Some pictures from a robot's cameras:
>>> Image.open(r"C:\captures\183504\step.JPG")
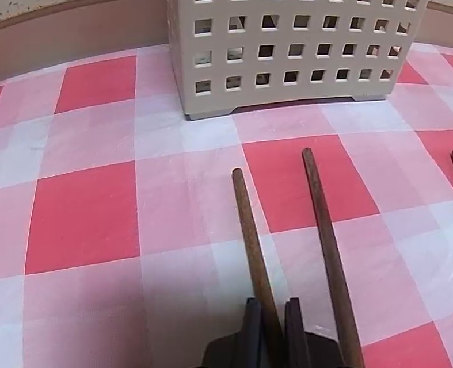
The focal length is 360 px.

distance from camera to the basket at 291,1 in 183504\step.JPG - 157mm
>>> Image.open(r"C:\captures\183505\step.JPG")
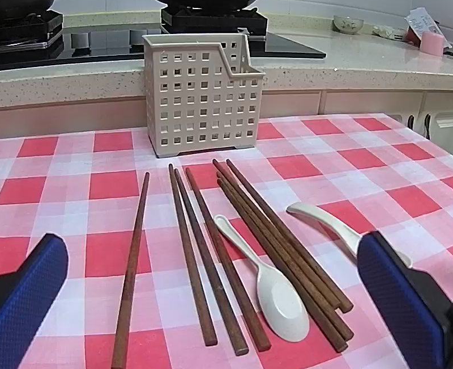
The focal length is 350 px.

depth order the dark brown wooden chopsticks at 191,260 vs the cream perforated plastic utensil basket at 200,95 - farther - the cream perforated plastic utensil basket
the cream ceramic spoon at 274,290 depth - 244mm
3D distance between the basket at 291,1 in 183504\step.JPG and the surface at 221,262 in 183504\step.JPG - 128mm
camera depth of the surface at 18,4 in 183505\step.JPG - 531mm
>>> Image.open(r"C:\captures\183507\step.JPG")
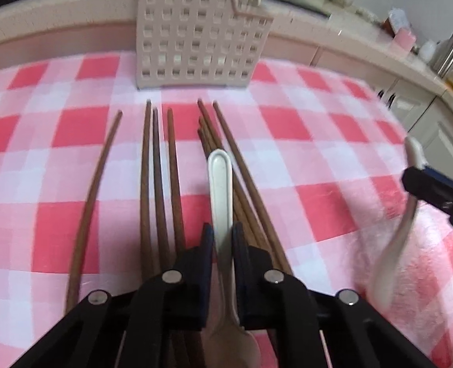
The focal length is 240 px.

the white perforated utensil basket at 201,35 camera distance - 214mm
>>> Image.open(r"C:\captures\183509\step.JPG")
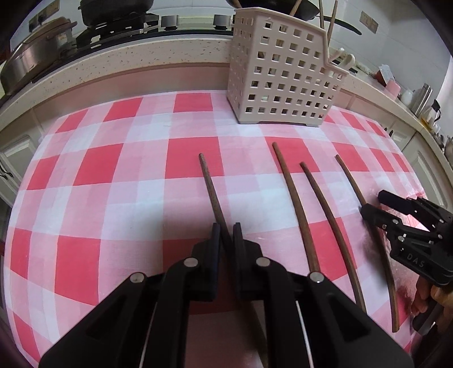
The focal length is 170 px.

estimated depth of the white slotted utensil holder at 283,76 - 163mm
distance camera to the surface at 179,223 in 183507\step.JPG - 173mm
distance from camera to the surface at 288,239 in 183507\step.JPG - 189mm
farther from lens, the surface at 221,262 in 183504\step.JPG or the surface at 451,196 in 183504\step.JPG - the surface at 451,196 in 183504\step.JPG
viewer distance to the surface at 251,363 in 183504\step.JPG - 83mm
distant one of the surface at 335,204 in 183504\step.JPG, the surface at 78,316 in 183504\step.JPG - the surface at 335,204 in 183504\step.JPG
